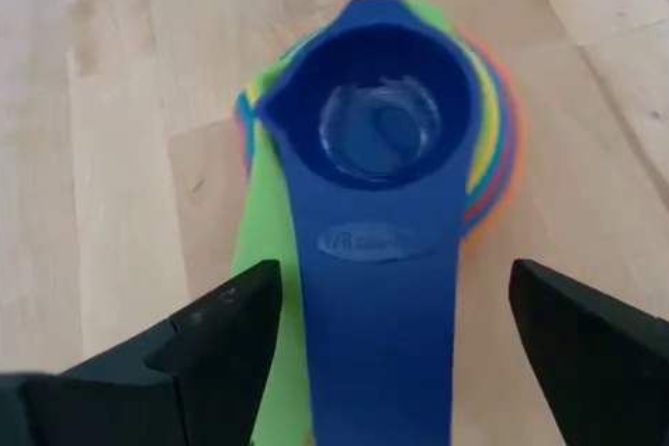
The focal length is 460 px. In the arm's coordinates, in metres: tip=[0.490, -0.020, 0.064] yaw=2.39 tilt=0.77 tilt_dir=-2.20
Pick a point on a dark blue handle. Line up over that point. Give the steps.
Dark blue handle: at (374, 318)
Spot straight below the gripper: (398, 287)
Offset right in the image: about -0.006 m
Offset up in the image: about -0.007 m
Image right, in the arm's axes = (cos(yaw), sin(yaw)) = (cos(2.39), sin(2.39)) = (-0.731, 0.683)
Image up, in the arm's axes = (-sin(yaw), cos(yaw)) = (-0.683, -0.731)
Move = offset right * image right + offset up * image up = -0.006 * (-0.731, 0.683) + (-0.007) * (-0.683, -0.731) = (0.009, 0.001) m
Target = tip + move = (0.490, -0.020) + (0.009, 0.001) = (0.499, -0.019) m
Distance to move = sqrt(0.009^2 + 0.001^2) = 0.009 m
Lined up before moving (within 0.02 m)? 0.009 < 0.02, so yes
